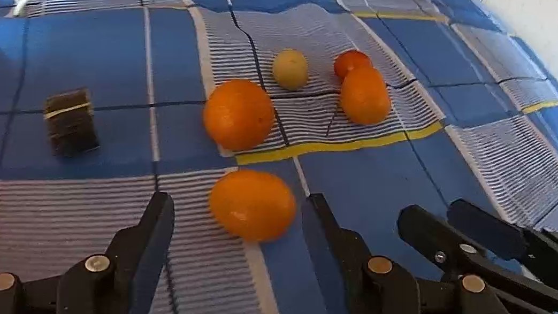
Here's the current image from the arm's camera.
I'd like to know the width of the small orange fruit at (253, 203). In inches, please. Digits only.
1.5
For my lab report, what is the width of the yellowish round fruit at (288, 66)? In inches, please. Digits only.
1.0
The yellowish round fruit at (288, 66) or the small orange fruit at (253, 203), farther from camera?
yellowish round fruit
